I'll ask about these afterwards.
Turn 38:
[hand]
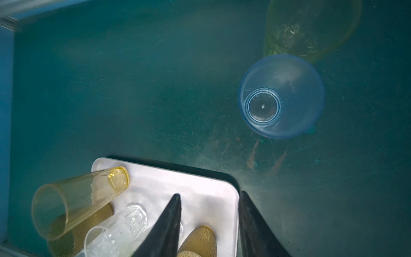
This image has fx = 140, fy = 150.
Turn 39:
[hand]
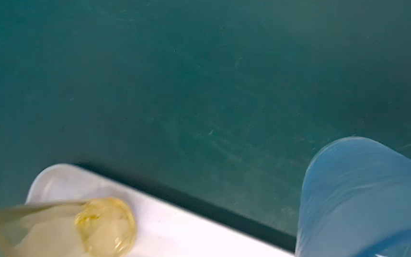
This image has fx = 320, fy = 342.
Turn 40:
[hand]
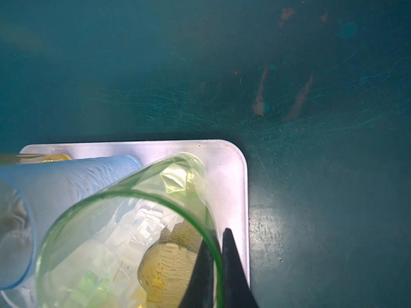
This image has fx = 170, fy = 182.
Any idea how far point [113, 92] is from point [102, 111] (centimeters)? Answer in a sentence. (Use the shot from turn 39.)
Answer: The distance is about 2.1 cm.
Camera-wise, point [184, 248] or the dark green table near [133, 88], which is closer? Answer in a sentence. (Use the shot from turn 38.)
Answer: Point [184, 248] is nearer the lens.
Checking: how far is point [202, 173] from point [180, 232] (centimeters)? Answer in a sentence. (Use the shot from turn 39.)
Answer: That's roughly 5.8 cm.
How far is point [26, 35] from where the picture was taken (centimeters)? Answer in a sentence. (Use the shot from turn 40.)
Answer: It's roughly 29.7 cm from the lens.
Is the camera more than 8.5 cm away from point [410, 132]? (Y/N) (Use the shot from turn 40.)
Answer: Y
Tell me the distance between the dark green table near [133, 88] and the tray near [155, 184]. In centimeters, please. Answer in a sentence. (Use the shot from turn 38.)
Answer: They're about 22.8 cm apart.
